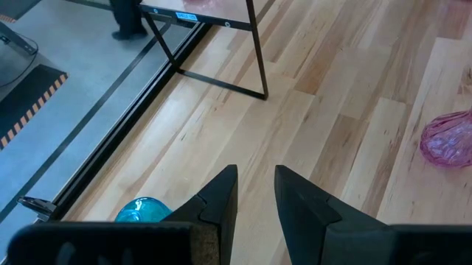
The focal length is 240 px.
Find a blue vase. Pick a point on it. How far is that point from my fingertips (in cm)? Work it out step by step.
Where the fingertips would meet: at (259, 176), depth ≈ 11.0 cm
Blue vase: at (144, 210), depth ≈ 26.5 cm
Forward = object depth − fingertip depth = 26.5 − 11.0 = 15.5 cm
Right of the fingertips ≈ -11.3 cm
Down from the fingertips ≈ 6.5 cm
Straight-line distance = √(forward² + right² + down²) = √(15.5² + (-11.3)² + 6.5²) = 20.3 cm
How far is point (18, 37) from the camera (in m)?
2.330
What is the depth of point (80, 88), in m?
1.935
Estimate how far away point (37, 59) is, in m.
2.301
